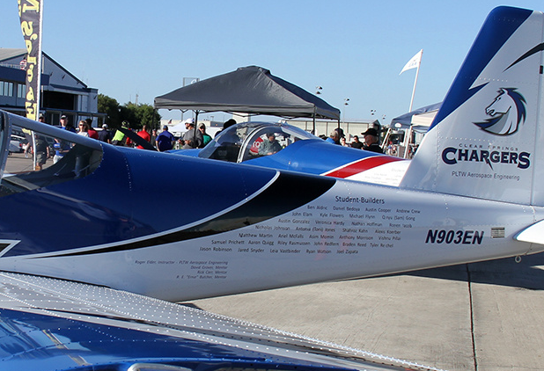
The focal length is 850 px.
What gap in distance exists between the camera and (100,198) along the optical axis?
15.9 feet

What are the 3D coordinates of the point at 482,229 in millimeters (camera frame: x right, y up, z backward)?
(1406, -314, -6030)

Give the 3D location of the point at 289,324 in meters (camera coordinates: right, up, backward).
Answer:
(0.15, -1.25, -7.61)

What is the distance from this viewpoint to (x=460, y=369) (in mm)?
6426

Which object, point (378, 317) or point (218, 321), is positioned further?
point (378, 317)

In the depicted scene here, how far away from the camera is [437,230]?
5864 millimetres

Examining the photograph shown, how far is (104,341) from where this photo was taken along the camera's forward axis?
2983 millimetres

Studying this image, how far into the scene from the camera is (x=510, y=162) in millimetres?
6330

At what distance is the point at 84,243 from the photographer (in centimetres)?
476

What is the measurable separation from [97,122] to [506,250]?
5405 cm

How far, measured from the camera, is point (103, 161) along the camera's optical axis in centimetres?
497

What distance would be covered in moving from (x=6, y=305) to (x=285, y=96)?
67.0 ft

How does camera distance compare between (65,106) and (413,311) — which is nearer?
(413,311)

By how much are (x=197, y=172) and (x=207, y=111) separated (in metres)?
18.7

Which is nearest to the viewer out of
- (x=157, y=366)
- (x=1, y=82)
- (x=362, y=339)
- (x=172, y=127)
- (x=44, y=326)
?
(x=157, y=366)

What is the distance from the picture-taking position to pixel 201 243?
16.8 ft

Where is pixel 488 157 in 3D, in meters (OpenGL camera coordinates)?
(1.49, 0.18, -6.28)

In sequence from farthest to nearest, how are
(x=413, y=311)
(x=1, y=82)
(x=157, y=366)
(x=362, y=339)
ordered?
(x=1, y=82) > (x=413, y=311) > (x=362, y=339) > (x=157, y=366)

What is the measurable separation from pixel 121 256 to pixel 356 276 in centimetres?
166

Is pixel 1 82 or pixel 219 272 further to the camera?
pixel 1 82

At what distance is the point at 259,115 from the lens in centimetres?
2593

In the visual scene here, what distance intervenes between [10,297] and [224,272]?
1681mm

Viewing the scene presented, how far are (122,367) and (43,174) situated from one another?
98.3 inches
